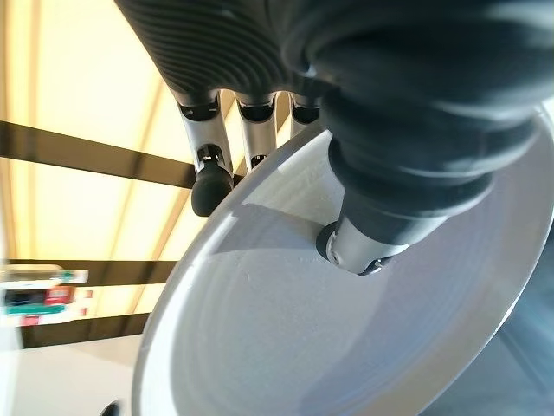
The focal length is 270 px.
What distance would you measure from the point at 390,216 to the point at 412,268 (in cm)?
11.9

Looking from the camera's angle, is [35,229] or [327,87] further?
[35,229]

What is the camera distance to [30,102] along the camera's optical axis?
0.583 metres

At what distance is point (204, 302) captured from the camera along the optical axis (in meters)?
0.112

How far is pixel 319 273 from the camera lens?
0.145 m

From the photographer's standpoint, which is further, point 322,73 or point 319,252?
point 319,252

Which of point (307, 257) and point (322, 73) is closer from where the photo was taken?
point (322, 73)

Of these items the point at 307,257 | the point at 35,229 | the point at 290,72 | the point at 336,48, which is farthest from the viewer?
the point at 35,229

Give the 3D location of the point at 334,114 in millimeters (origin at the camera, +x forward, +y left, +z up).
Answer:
(62, -12, 25)

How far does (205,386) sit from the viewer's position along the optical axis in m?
0.135

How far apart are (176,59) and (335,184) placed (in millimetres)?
68

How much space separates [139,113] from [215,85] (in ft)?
2.436

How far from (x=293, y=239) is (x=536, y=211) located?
154 millimetres

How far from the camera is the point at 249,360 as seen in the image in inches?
5.80

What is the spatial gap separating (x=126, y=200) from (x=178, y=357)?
852mm

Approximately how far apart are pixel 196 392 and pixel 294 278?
0.237 ft

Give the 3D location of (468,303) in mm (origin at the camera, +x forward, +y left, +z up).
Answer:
(191, -130, -56)

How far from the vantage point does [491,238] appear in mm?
175

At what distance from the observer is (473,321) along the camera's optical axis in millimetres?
193

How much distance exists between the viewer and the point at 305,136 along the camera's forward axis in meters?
0.082

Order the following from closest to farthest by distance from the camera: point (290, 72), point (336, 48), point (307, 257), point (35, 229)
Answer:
point (336, 48)
point (290, 72)
point (307, 257)
point (35, 229)

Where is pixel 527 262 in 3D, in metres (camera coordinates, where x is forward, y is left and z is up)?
(0.178, -0.160, -0.025)

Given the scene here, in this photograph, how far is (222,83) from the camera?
3.47 inches
